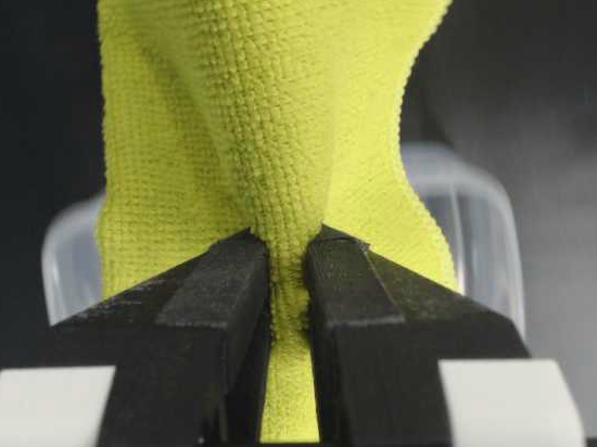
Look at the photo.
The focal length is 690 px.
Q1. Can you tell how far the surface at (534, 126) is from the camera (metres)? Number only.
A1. 0.341

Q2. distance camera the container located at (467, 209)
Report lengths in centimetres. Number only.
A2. 35.3

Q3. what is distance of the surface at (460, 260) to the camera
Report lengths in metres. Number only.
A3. 0.362

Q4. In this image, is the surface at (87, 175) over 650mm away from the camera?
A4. no

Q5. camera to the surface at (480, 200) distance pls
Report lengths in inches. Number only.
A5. 13.9

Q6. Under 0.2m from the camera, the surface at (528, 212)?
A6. no

